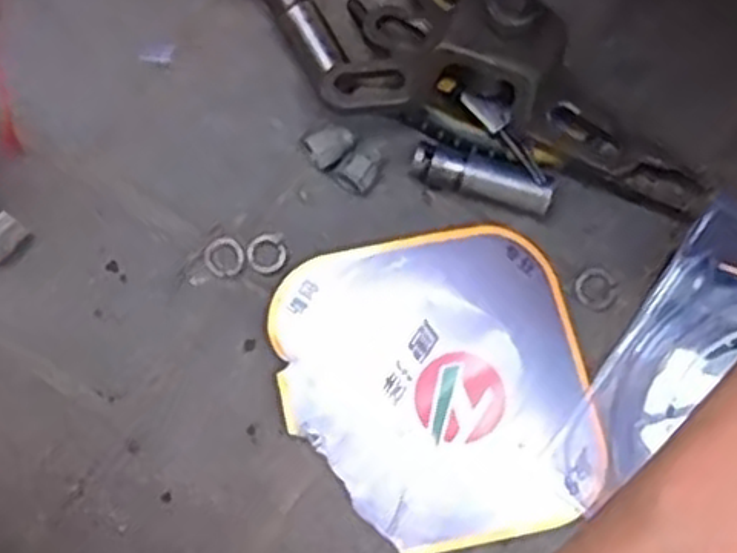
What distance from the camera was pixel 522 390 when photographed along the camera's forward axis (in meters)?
0.52

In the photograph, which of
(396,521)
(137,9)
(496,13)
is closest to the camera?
(496,13)

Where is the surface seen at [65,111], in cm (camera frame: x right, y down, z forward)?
(-17.1, -9.3, 55.6)

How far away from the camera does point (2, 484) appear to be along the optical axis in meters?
0.52

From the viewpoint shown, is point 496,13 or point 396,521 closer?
point 496,13

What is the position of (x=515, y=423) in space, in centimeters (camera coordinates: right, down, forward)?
(7.7, 7.7, 52.2)

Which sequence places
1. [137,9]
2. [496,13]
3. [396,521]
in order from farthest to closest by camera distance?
[137,9]
[396,521]
[496,13]

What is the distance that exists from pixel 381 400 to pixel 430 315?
0.05m

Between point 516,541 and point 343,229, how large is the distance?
0.19 metres

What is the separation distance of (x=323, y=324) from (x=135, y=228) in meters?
0.12

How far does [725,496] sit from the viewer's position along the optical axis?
246 millimetres

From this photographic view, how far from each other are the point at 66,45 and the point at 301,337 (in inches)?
8.58

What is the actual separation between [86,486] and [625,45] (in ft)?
1.27

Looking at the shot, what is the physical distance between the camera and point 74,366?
0.53 metres

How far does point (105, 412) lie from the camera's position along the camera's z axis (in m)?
0.53

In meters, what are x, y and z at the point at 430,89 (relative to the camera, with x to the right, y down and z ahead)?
(0.034, -0.101, 0.531)

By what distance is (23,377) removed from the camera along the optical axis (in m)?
0.53

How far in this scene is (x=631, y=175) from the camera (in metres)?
0.54

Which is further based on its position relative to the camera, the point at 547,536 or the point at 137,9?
the point at 137,9

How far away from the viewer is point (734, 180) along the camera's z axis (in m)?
0.56

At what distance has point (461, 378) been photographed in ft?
1.73

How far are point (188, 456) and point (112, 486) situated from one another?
0.04 metres

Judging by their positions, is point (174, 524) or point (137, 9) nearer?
point (174, 524)
